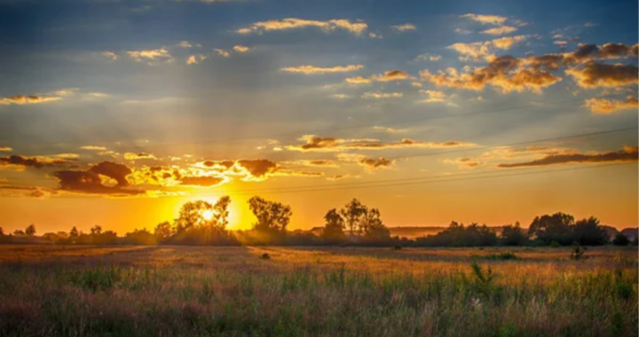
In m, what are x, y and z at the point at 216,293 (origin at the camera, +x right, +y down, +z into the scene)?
(-3.13, 3.80, 15.47)

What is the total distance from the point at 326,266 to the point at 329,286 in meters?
13.4

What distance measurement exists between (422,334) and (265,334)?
3317 mm

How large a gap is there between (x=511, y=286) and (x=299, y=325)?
1009 centimetres

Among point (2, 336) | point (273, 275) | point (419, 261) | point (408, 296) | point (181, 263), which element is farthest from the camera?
point (419, 261)

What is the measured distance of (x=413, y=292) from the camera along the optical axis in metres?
16.4

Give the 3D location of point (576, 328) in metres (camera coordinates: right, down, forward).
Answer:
(5.95, 3.71, 11.74)

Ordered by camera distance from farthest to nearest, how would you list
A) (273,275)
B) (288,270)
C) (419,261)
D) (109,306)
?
(419,261), (288,270), (273,275), (109,306)

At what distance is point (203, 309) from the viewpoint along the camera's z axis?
491 inches

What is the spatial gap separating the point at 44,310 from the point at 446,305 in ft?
33.6

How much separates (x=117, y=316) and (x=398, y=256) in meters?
43.2

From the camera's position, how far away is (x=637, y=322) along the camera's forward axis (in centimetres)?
1234

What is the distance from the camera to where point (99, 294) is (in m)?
14.3

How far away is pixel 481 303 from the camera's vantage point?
14078 millimetres

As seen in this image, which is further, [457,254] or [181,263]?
[457,254]

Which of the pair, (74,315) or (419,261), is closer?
(74,315)

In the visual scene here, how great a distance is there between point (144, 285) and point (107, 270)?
17.7ft

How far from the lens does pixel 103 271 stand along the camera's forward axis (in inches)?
763

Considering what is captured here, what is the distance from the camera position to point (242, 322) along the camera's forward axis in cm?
1169

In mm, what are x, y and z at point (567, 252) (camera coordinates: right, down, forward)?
(30812, 10418, 63000)

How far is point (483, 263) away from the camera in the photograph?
36.8 meters

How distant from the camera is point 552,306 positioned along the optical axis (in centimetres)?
1414

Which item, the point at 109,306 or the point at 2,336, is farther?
the point at 109,306
